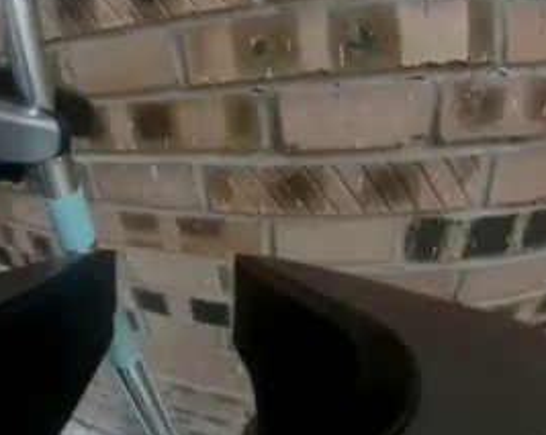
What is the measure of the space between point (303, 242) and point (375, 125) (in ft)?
0.41

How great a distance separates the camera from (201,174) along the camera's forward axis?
27.6 centimetres

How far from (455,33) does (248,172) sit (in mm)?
193

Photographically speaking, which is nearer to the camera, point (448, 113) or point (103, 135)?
point (448, 113)

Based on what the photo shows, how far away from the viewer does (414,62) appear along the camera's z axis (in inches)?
8.07

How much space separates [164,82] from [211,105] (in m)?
0.04

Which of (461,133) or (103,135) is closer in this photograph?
(461,133)

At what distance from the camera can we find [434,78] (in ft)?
0.69

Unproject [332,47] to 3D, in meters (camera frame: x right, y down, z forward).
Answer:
(0.048, -0.116, 0.202)

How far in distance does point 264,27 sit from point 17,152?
7.18 inches

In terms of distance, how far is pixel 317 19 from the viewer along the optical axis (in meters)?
0.19

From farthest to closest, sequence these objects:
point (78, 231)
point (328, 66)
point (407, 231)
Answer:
point (407, 231) > point (328, 66) > point (78, 231)

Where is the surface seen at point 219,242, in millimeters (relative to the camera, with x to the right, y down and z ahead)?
(-52, 26, 321)

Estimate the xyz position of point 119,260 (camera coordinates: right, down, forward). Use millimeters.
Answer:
(-184, 63, 364)

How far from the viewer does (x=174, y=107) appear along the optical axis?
0.24m

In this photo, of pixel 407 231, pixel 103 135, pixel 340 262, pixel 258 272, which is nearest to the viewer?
pixel 258 272

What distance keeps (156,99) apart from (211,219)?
0.13 meters

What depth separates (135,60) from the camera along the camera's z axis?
213 millimetres

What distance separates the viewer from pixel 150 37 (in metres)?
0.20

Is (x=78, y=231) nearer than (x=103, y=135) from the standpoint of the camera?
Yes

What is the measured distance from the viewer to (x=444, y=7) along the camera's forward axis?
180 mm

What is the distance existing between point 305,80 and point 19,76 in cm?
19.1

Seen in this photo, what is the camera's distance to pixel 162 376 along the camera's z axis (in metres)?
0.53
